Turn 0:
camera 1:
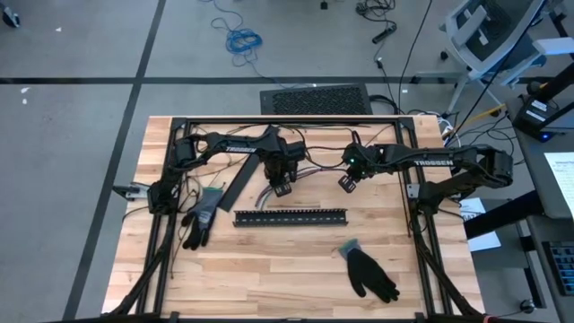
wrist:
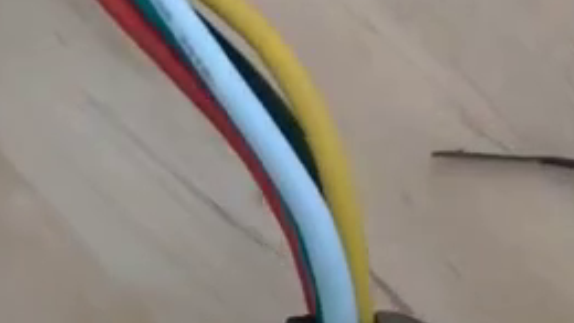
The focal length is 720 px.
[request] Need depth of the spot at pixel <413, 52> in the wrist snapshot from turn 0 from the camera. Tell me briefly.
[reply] Roughly 17 centimetres from the viewpoint.
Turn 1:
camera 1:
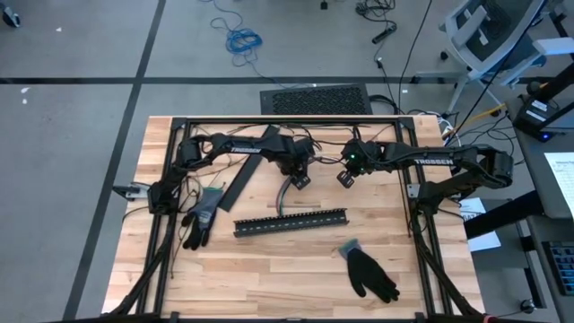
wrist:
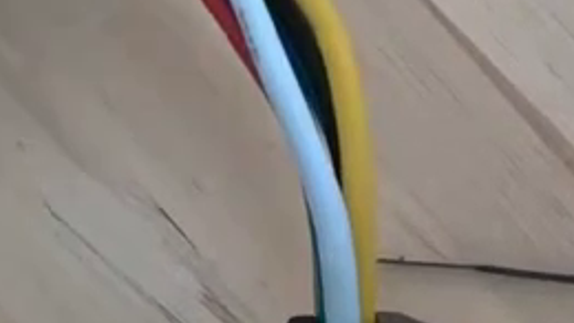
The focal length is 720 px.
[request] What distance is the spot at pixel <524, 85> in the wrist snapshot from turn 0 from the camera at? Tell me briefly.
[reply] 17 centimetres from the camera.
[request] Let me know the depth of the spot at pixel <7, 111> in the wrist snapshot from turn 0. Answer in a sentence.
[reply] Its depth is about 17 centimetres.
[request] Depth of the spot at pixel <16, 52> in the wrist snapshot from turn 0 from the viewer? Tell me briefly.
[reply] Approximately 17 centimetres.
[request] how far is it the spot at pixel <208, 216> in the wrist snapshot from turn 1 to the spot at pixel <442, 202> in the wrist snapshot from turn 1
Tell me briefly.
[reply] 6 centimetres
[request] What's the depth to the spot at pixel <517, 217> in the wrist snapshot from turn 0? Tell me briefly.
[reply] Roughly 17 centimetres.
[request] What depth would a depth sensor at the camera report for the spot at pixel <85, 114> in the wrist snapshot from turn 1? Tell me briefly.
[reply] Depth: 18 centimetres.
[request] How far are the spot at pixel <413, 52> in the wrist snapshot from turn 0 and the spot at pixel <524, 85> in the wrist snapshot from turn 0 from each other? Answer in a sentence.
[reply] It comes to 3 centimetres.
